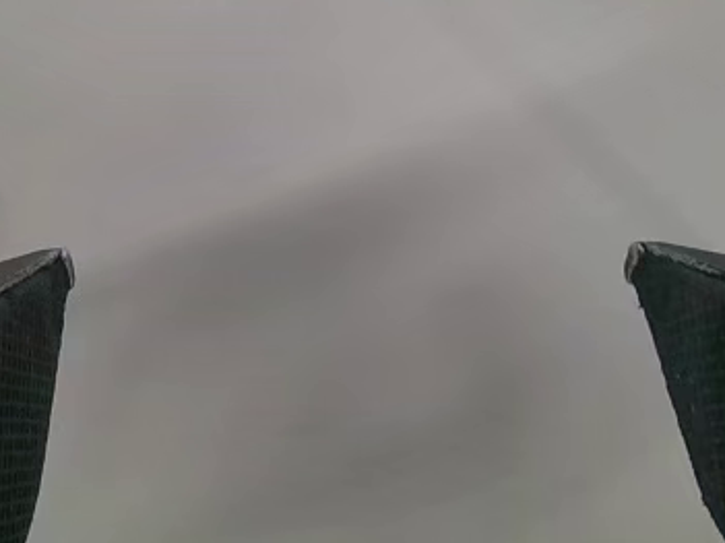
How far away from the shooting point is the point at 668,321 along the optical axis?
0.102 metres

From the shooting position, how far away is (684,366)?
98 mm

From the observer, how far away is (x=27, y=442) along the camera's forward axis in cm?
8.1

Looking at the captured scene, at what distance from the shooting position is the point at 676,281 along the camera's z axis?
10.0cm

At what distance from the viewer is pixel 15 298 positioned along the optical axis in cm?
7.9

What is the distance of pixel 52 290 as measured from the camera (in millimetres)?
93
